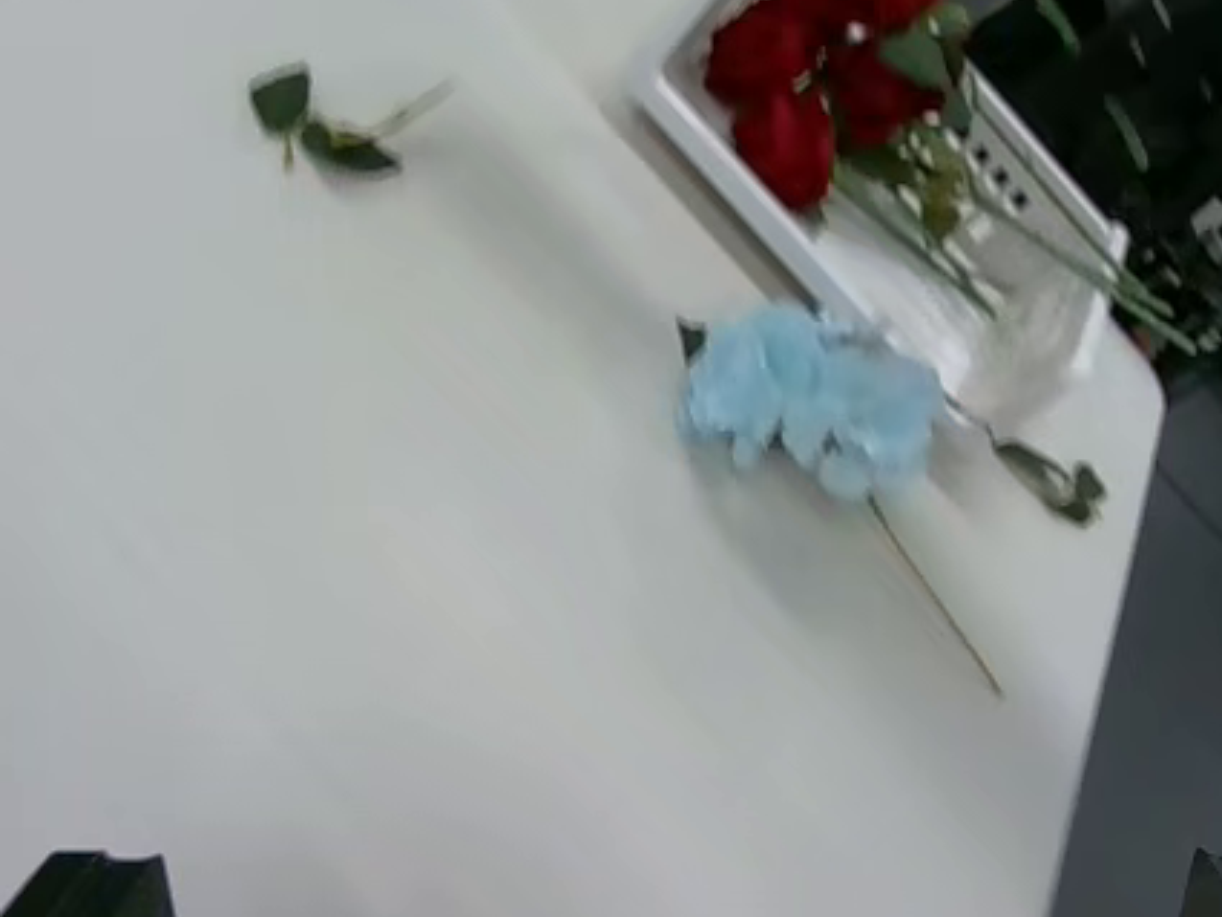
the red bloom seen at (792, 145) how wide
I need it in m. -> 0.066
